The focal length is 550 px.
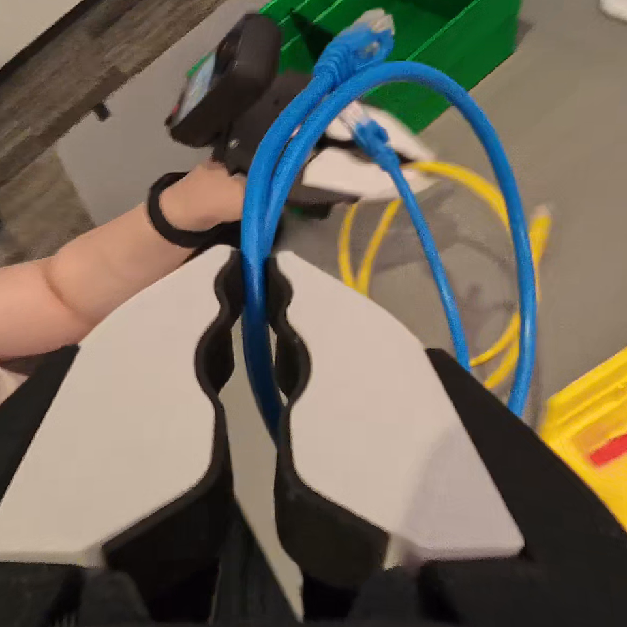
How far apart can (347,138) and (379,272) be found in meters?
0.166

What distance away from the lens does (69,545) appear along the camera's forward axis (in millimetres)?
63

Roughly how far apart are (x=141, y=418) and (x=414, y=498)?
40 mm

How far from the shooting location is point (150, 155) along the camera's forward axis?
2.334ft

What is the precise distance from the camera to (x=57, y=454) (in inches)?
2.90

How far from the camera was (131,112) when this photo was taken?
77.0 cm

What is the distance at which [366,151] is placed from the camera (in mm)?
382

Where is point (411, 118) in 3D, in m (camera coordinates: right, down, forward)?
(0.093, -0.195, 0.546)

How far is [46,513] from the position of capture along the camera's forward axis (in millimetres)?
66

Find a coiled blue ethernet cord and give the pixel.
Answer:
(259, 297)

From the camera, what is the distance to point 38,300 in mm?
511

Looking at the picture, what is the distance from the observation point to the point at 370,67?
0.157 meters

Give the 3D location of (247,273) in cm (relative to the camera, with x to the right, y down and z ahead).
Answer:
(-1.6, -1.0, 13.0)
